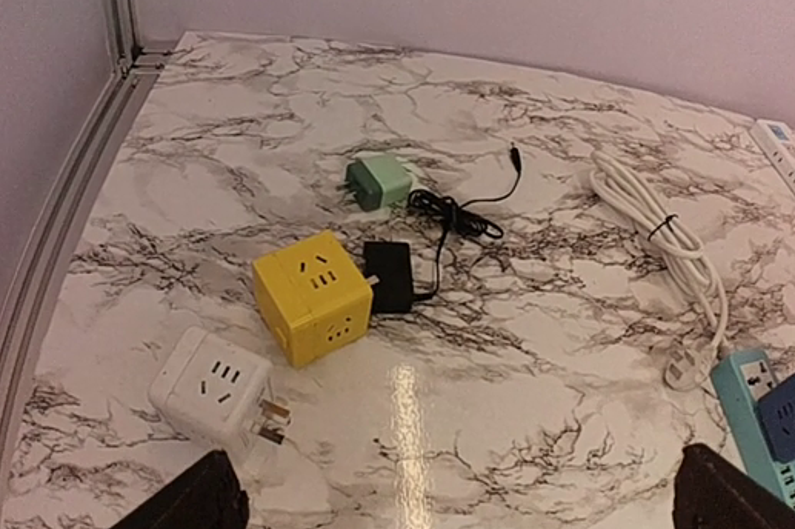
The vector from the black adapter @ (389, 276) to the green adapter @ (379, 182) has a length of nine centimetres.
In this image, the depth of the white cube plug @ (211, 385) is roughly twenty-five centimetres.
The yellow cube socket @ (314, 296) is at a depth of thirty-one centimetres.
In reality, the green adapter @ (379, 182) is five centimetres wide.
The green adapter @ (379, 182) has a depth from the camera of forty-three centimetres.
